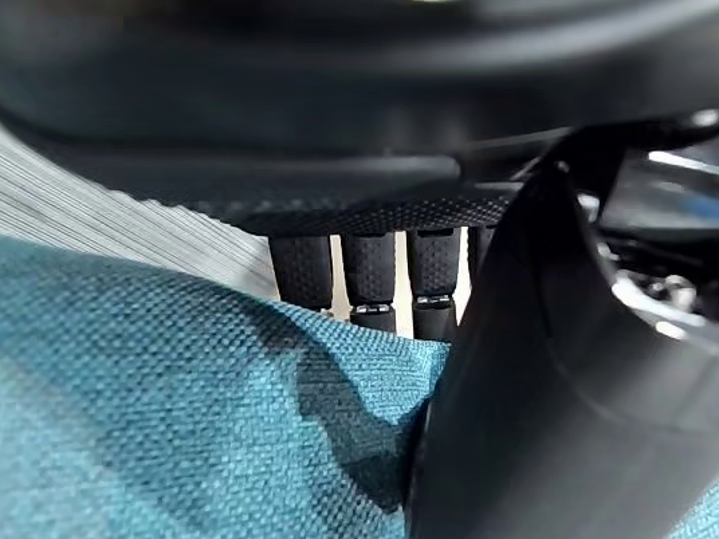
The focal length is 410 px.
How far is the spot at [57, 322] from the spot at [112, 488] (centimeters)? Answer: 3.1
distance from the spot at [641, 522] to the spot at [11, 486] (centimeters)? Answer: 11.5
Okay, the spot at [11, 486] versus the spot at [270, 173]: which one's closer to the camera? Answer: spot at [270, 173]
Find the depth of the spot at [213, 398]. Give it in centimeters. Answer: 7.7
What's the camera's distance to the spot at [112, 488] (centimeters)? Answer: 6.6
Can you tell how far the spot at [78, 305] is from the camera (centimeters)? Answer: 8.1
